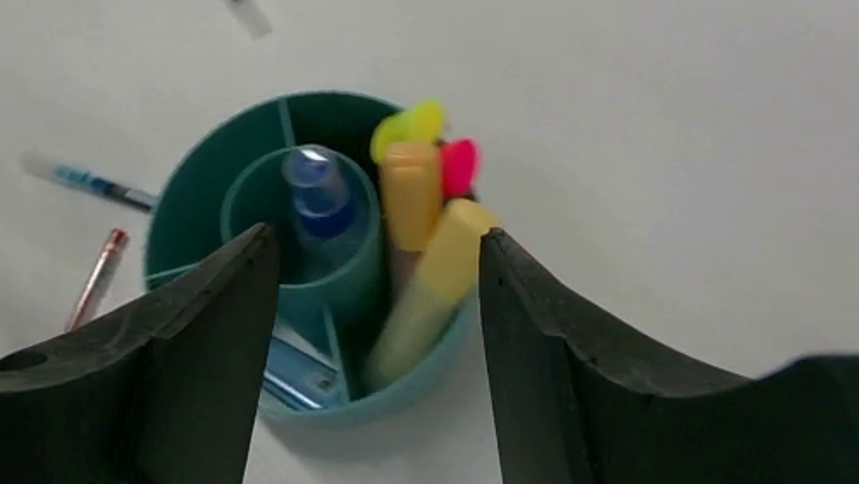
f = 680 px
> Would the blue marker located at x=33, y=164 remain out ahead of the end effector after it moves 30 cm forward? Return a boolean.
false
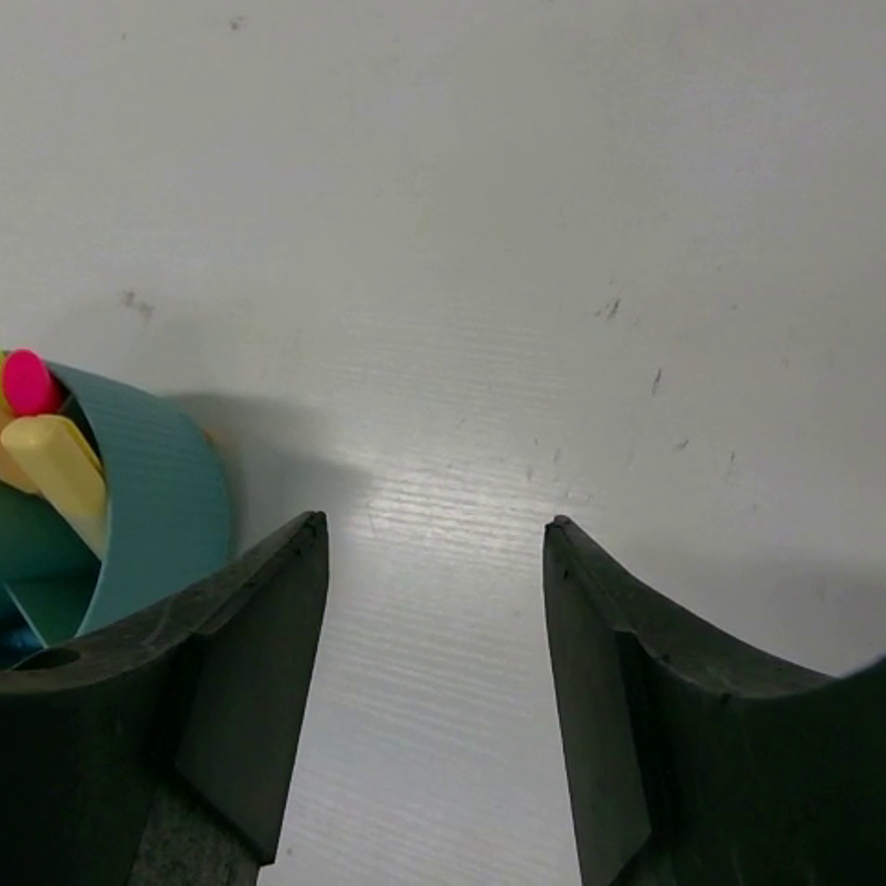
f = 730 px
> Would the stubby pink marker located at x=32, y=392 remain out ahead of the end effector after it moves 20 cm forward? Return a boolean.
false
